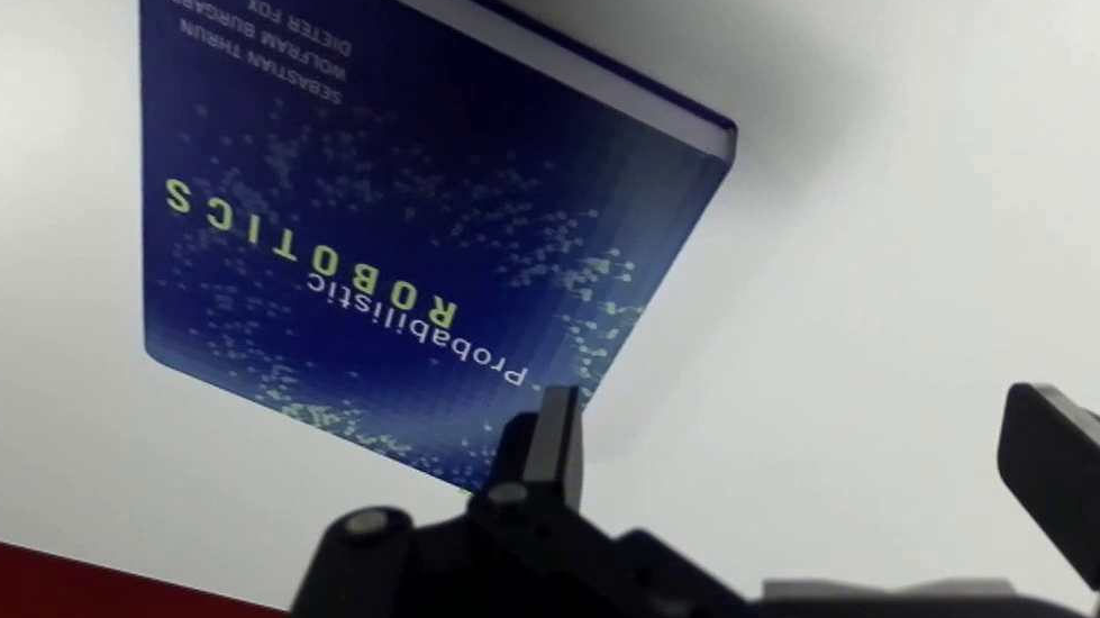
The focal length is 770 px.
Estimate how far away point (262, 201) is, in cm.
30.3
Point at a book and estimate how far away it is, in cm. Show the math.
Pixel: (380, 203)
Opposite edges: (140, 85), (628, 335)
Size in the image = √((628 - 140)² + (335 - 85)²) = 548 px
Real size ≈ 20.2 cm
Distance = focal length · real size / size in the image = 770 · 20.2 / 548 = 28.4 cm
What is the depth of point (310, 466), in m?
0.473
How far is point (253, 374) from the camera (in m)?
0.372
